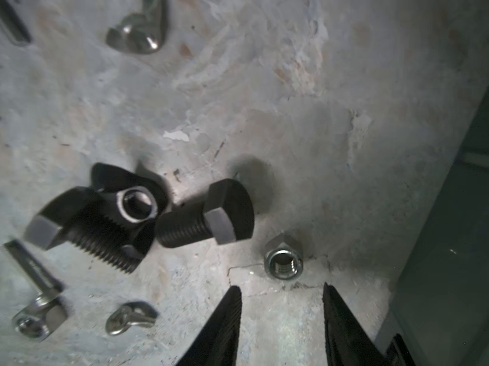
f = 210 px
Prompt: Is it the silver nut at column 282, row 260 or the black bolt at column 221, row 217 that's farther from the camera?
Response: The silver nut

